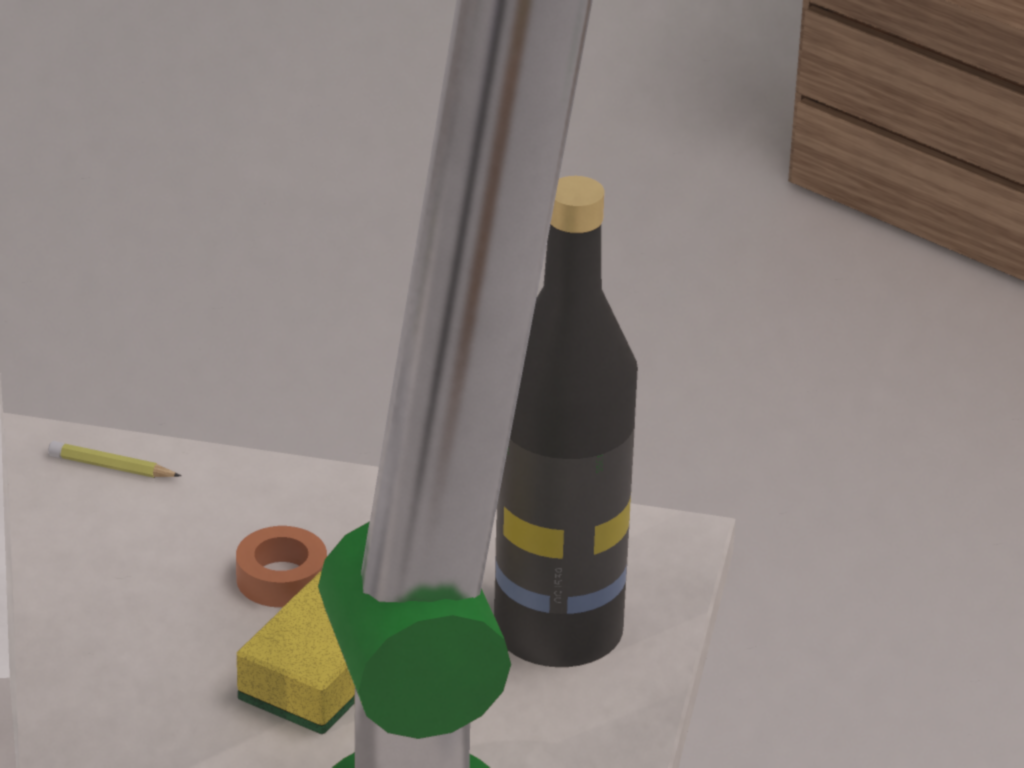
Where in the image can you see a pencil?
[109,460]

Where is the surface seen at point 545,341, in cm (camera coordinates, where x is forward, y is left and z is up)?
(196.3, -1.8, 2.3)

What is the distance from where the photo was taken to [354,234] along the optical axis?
11.902 ft

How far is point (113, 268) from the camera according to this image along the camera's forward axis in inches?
140.46

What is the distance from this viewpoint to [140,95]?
3.83 meters

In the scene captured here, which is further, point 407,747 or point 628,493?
point 628,493

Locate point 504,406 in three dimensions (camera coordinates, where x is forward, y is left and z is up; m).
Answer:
(1.762, 0.004, -0.011)

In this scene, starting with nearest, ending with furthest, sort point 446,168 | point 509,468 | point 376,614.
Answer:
point 446,168 < point 376,614 < point 509,468

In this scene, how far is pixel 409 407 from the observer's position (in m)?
1.76

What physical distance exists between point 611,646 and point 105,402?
137.8cm

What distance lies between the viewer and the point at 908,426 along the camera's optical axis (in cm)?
338.5

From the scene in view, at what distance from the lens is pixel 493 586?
84.01 inches

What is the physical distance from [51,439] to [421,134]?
1.58 metres

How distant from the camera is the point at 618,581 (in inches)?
81.15

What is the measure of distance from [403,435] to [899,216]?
1930mm

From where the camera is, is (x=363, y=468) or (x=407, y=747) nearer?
(x=407, y=747)

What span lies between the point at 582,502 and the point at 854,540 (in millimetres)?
1267

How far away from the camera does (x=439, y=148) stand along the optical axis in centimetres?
168.9
